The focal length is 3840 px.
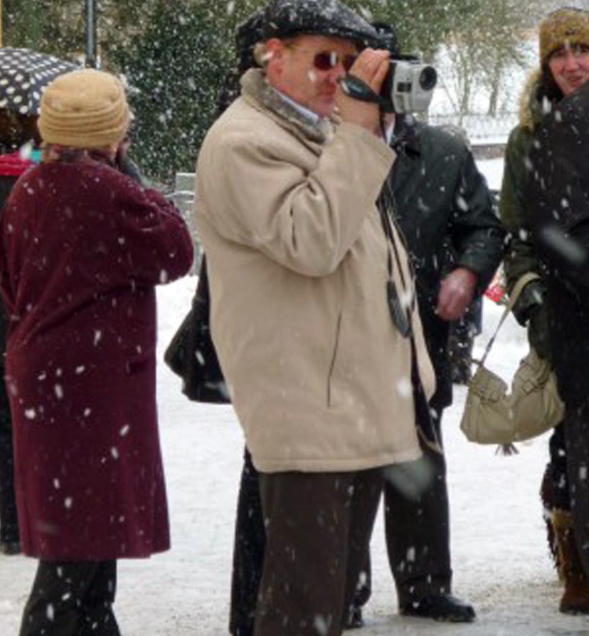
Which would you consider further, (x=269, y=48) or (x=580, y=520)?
(x=580, y=520)

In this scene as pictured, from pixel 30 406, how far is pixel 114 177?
0.64 m

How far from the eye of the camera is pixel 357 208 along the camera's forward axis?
7.80 metres

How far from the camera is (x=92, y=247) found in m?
9.85

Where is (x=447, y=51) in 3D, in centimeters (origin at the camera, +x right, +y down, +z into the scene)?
(269, -467, 6736)

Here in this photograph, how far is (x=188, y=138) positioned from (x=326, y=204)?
47.1 metres

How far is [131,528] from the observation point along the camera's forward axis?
9.96 meters

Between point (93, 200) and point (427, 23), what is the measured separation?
46.8 metres

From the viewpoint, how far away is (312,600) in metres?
8.05

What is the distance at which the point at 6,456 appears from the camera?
13597 mm

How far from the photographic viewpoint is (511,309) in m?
11.2

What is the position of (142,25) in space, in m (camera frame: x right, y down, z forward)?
(-2.17, -4.17, 54.78)

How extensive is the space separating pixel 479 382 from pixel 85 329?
171cm

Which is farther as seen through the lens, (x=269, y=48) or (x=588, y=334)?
(x=588, y=334)

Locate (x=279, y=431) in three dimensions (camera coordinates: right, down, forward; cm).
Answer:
(-3, 24, 803)

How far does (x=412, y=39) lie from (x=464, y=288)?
1766 inches

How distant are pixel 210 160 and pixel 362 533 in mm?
917

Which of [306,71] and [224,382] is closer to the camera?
[306,71]

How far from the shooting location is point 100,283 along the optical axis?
9.88 metres

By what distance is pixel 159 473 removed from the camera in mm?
10193

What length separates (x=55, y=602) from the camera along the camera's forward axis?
32.8 feet
